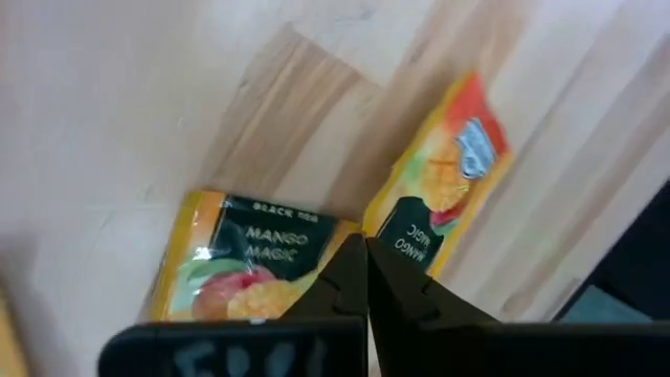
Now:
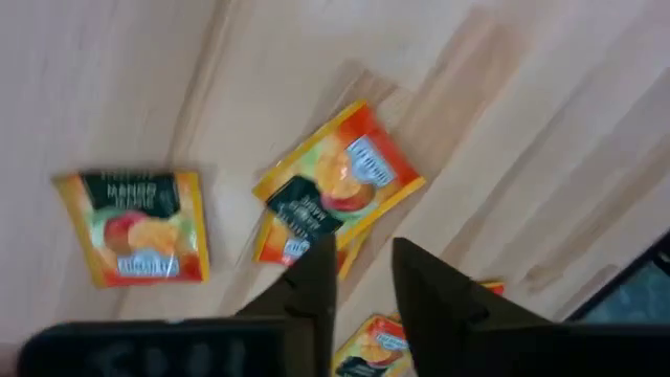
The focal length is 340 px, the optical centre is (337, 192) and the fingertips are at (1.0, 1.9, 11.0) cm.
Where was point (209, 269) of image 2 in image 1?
out of view
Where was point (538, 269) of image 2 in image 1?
[514, 298]
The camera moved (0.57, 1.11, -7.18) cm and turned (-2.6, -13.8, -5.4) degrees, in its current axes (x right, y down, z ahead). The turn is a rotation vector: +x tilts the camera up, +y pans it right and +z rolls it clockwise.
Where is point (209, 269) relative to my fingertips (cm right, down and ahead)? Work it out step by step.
Same point in image 1: out of view, so can't triangulate
Estimated depth: about 21.7 cm
Right of the camera = (x - centre x) * depth / focal length = (209 - 337) * 21.7 / 340 = -8.2 cm
Down from the camera = (y - centre y) * depth / focal length = (269 - 192) * 21.7 / 340 = 4.9 cm
From the fingertips = (right, down, depth) - fingertips = (-8.2, 4.9, 21.7) - (1.0, 1.9, 11.0) = (-9.2, 3.0, 10.7) cm
Between the fingers? no
